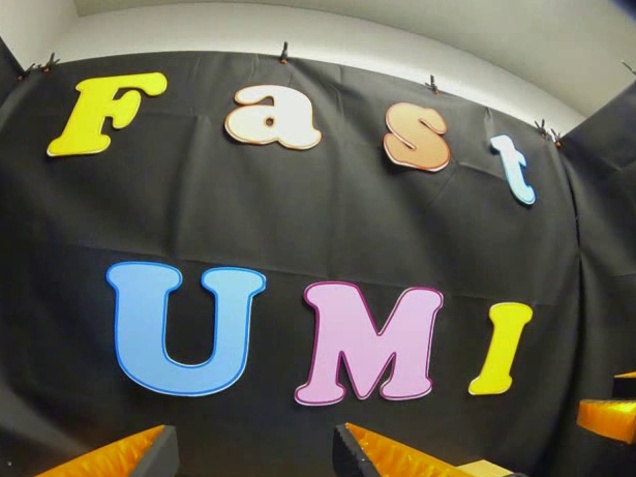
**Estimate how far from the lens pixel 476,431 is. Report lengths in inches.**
30.4 in

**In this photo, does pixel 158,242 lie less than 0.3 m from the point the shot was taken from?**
Nope

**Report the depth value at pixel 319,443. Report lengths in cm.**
65.6 cm

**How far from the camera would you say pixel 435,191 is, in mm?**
862 mm

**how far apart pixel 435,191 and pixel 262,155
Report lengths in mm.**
463 mm

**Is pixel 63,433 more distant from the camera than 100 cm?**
Nope

